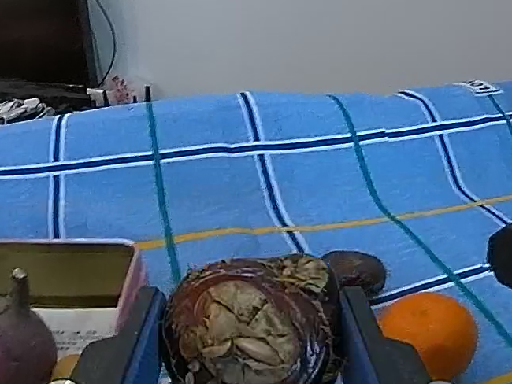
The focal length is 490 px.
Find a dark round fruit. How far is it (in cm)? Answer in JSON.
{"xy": [251, 330], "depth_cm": 9.7}
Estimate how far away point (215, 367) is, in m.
0.094
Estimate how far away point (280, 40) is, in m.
1.447
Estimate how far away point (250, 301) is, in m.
0.101
